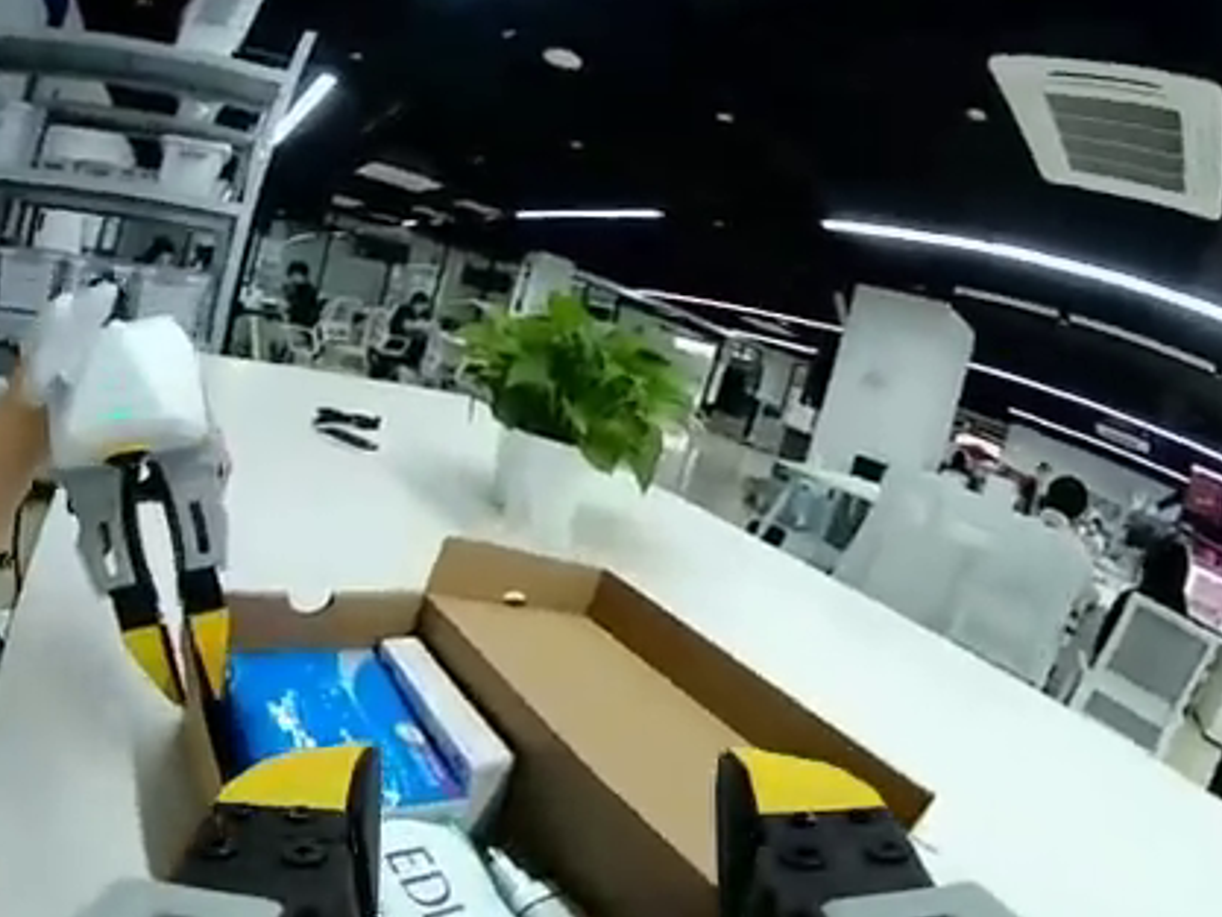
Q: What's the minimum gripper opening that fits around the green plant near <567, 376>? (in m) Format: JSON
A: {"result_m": 0.185}
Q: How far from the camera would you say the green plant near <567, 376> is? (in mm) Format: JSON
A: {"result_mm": 833}
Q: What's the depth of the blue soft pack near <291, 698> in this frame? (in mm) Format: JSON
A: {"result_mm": 287}
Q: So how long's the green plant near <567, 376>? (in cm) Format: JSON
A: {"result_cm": 32.0}
